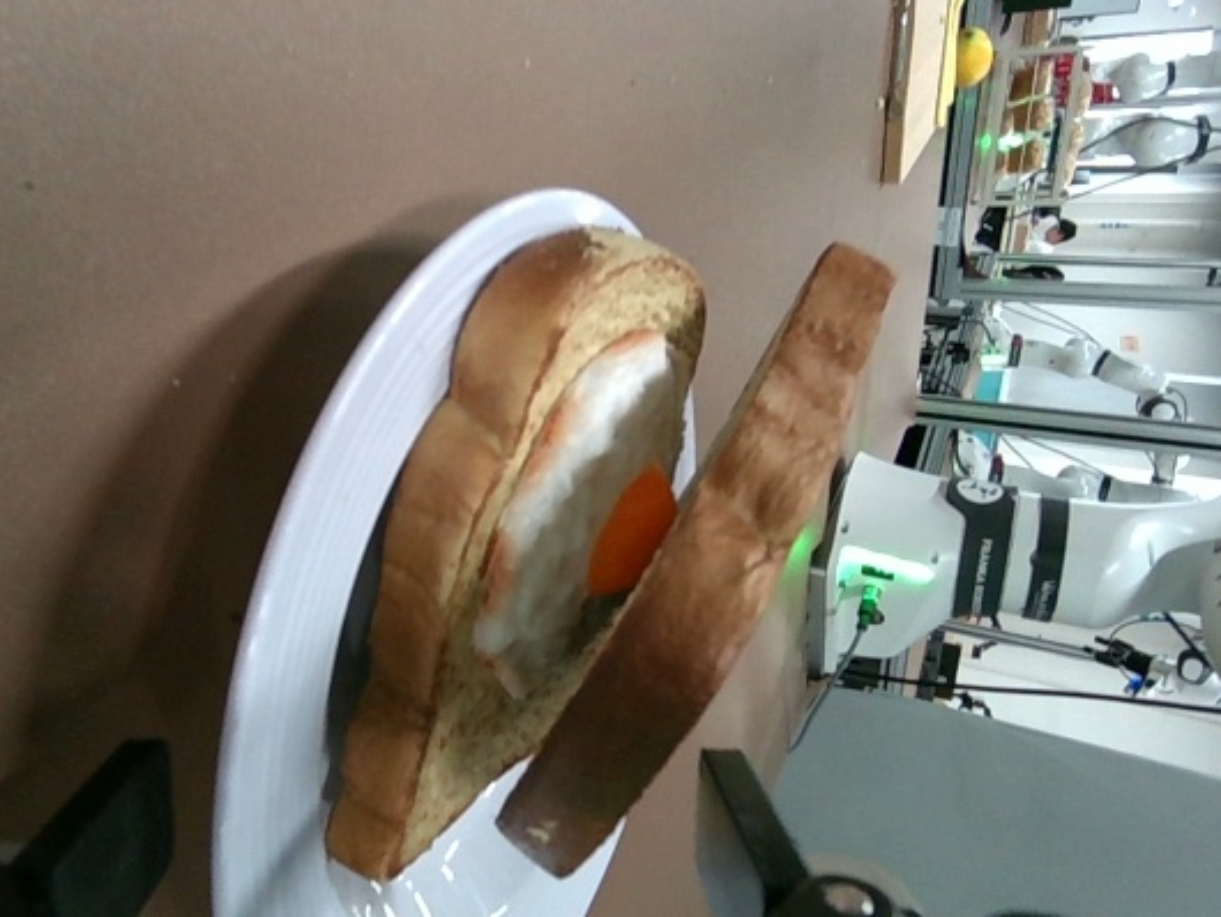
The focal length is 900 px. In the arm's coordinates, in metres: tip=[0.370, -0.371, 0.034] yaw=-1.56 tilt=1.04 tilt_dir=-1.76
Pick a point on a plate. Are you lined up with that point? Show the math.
Plate: pixel (302, 657)
Going straight down, the gripper lands at: (261, 731)
Offset right in the picture ≈ -0.020 m (measured in the arm's xy plane; from this camera angle, the point appears right of the landing spot)
Offset up in the picture ≈ 0.035 m
Picture right, in the arm's axes = (cos(yaw), sin(yaw)) = (cos(-1.56), sin(-1.56)) = (0.011, -1.000)
Picture up, in the arm's axes = (-sin(yaw), cos(yaw)) = (1.000, 0.011)
Move = offset right · picture right + offset up · picture up = -0.020 · (0.011, -1.000) + 0.035 · (1.000, 0.011) = (0.035, 0.020) m
New position = tip + move = (0.370, -0.371) + (0.035, 0.020) = (0.405, -0.351) m
Distance to move = √(0.035² + 0.020²) = 0.040 m
Lined up (within 0.02 m)? 0.040 ≥ 0.02, so no
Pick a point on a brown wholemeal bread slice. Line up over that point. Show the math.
Brown wholemeal bread slice: pixel (717, 565)
Going straight down, the gripper lands at: (261, 731)
Offset right in the picture ≈ 0.024 m
Offset up in the picture ≈ 0.046 m
Picture right, in the arm's axes = (cos(yaw), sin(yaw)) = (cos(-1.56), sin(-1.56)) = (0.011, -1.000)
Picture up, in the arm's axes = (-sin(yaw), cos(yaw)) = (1.000, 0.011)
Move = offset right · picture right + offset up · picture up = 0.024 · (0.011, -1.000) + 0.046 · (1.000, 0.011) = (0.046, -0.023) m
New position = tip + move = (0.370, -0.371) + (0.046, -0.023) = (0.416, -0.394) m
Distance to move = √(0.046² + (-0.023)²) = 0.051 m
Already lined up (within 0.02 m)? 0.051 ≥ 0.02, so no
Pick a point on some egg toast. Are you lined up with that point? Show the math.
Egg toast: pixel (519, 565)
Going straight down, the gripper lands at: (261, 731)
Offset right in the picture ≈ 0.031 m
Offset up in the picture ≈ 0.035 m
Picture right, in the arm's axes = (cos(yaw), sin(yaw)) = (cos(-1.56), sin(-1.56)) = (0.011, -1.000)
Picture up, in the arm's axes = (-sin(yaw), cos(yaw)) = (1.000, 0.011)
Move = offset right · picture right + offset up · picture up = 0.031 · (0.011, -1.000) + 0.035 · (1.000, 0.011) = (0.035, -0.031) m
New position = tip + move = (0.370, -0.371) + (0.035, -0.031) = (0.405, -0.402) m
Distance to move = √(0.035² + (-0.031)²) = 0.047 m
Lined up (within 0.02 m)? 0.047 ≥ 0.02, so no
